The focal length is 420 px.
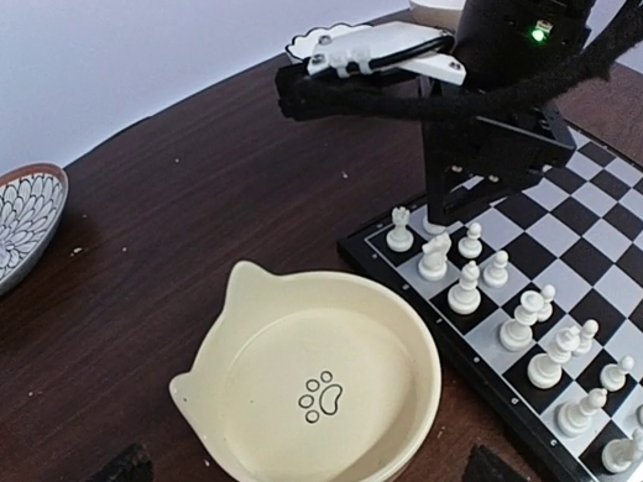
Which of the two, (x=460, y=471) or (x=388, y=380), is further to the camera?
(x=388, y=380)

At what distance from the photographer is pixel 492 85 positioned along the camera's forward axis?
0.169 m

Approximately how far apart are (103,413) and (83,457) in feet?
0.108

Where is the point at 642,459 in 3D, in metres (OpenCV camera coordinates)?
(0.172, 0.113, 0.155)

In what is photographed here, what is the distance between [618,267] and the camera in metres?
0.239

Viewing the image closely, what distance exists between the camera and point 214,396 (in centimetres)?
21.2

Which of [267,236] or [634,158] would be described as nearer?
[267,236]

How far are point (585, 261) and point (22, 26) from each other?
58.8 centimetres

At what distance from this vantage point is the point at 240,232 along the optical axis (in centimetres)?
32.4

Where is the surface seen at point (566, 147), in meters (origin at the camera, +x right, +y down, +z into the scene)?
(0.111, -0.043, 0.163)

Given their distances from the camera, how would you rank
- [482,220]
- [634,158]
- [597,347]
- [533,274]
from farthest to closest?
[634,158] > [482,220] > [533,274] > [597,347]

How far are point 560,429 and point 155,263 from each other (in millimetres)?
301

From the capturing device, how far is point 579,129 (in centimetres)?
35.2

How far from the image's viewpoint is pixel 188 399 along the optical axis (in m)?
0.173

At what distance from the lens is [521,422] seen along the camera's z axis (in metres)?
0.185

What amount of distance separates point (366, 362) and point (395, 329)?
0.082ft

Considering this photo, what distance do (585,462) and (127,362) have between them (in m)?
0.282

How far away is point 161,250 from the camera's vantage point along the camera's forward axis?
321 mm

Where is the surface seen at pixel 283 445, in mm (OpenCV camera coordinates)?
(-19, 106, 197)

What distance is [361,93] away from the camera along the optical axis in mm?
187

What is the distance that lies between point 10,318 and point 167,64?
0.376 meters

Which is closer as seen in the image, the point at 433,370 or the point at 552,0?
the point at 552,0

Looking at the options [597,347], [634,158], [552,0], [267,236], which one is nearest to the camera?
[552,0]
